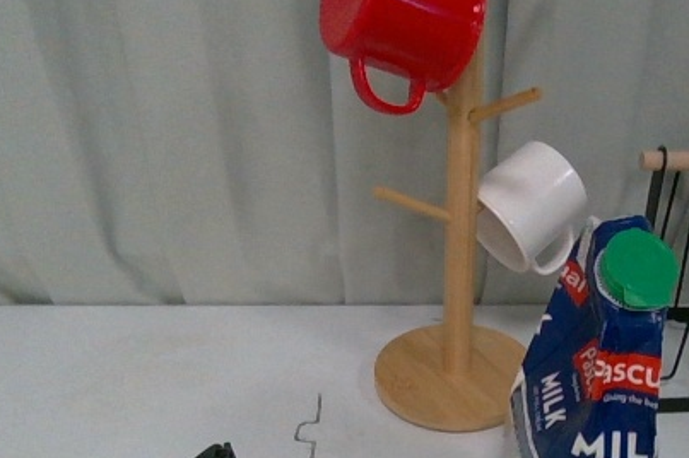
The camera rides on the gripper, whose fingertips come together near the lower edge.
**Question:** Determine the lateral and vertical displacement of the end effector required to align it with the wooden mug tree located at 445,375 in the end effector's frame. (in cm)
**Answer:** left by 0.6; down by 23.8

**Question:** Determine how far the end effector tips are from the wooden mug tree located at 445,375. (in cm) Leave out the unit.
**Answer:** 42.5

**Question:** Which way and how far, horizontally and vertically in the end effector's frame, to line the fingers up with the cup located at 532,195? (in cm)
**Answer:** right by 5.3; down by 9.6

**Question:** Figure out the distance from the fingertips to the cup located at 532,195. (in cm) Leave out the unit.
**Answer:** 37.8

